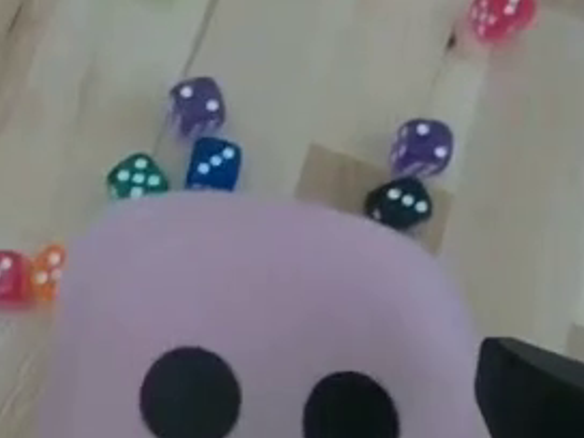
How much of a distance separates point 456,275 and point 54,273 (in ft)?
0.381

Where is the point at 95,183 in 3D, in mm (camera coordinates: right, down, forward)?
(-57, -10, 196)

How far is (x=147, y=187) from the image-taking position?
0.187 metres

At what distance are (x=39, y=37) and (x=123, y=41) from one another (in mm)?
25

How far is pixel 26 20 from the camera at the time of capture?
20.4 cm

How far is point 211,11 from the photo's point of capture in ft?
0.715

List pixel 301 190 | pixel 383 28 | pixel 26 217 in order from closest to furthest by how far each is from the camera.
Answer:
pixel 26 217
pixel 301 190
pixel 383 28

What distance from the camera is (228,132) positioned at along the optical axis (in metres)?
0.210

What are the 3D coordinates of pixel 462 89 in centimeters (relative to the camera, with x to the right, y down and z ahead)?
(5.1, -4.0, 23.1)

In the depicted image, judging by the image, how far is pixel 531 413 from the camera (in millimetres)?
101

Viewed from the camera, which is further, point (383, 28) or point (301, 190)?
point (383, 28)

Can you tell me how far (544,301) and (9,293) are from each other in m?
0.154

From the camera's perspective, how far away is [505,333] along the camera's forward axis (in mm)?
214

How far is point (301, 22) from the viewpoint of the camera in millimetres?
224

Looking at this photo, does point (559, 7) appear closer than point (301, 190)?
No

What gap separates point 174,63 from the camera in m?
0.211

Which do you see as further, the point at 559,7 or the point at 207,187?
the point at 559,7

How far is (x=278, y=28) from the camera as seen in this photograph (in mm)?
222

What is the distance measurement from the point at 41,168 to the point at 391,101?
108 mm

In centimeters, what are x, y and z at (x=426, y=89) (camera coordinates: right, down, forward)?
(4.0, -4.0, 22.8)

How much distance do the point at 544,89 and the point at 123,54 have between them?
13.2 centimetres

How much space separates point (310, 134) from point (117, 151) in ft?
0.191

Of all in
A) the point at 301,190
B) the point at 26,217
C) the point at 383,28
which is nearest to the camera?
the point at 26,217
